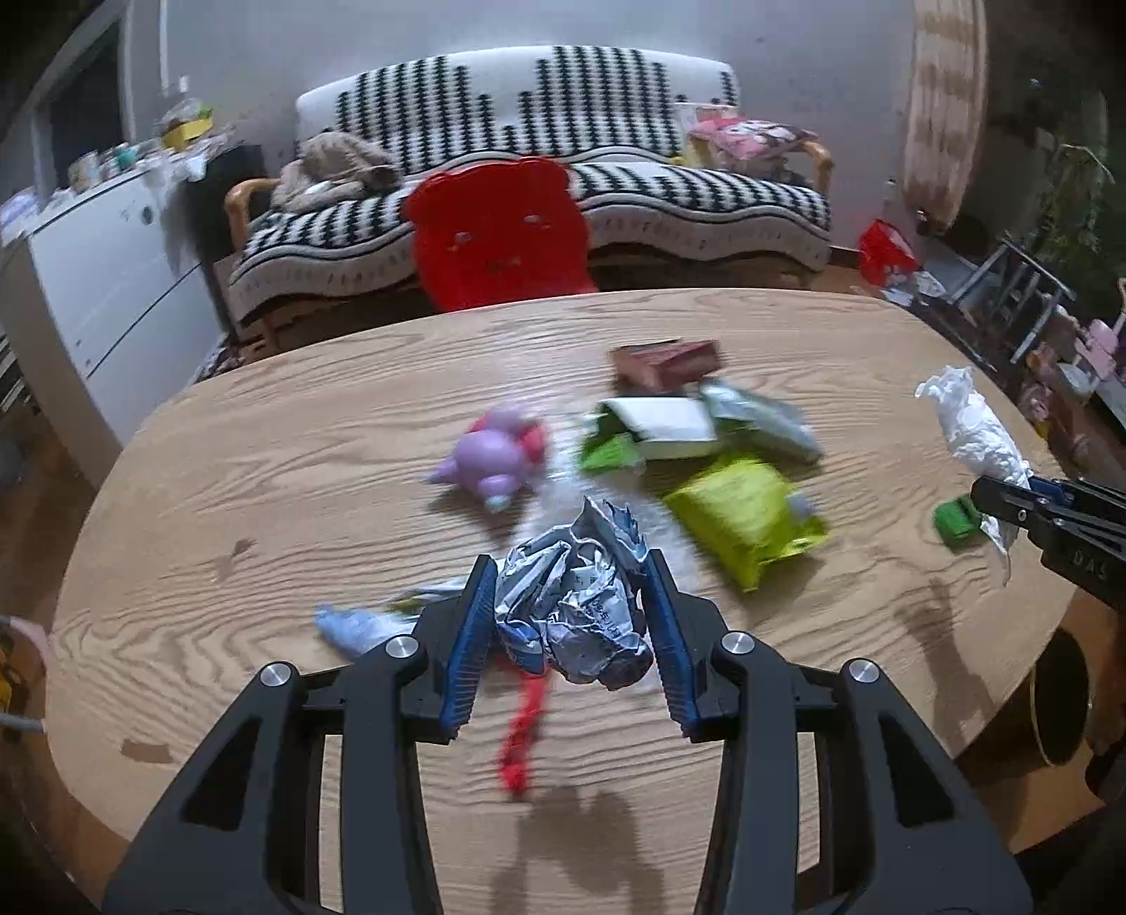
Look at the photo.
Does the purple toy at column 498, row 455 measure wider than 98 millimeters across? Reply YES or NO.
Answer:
NO
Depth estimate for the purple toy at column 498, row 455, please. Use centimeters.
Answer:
around 25.5 centimeters
